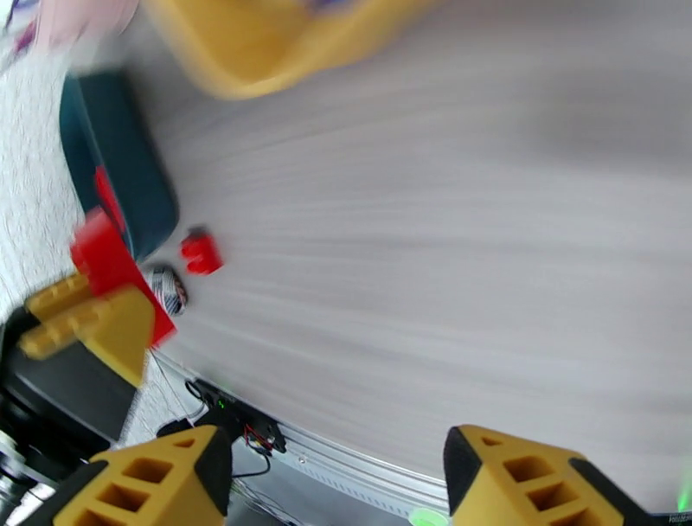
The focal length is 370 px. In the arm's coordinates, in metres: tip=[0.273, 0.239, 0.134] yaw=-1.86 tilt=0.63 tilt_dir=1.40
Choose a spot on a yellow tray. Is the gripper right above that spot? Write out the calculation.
Yellow tray: at (241, 48)
Going straight down, the gripper lands at: (487, 261)
Offset right in the image ~ -0.112 m
Offset up in the image ~ 0.104 m
Image right, in the arm's axes = (cos(yaw), sin(yaw)) = (cos(-1.86), sin(-1.86)) = (-0.285, -0.958)
Image up, in the arm's axes = (-sin(yaw), cos(yaw)) = (0.958, -0.285)
Move = offset right * image right + offset up * image up = -0.112 * (-0.285, -0.958) + 0.104 * (0.958, -0.285) = (0.132, 0.078) m
New position = tip + move = (0.273, 0.239) + (0.132, 0.078) = (0.405, 0.317) m
Length of the move = sqrt(0.132**2 + 0.078**2) = 0.153 m
Lined up (within 0.02 m)? 0.153 >= 0.02, so no
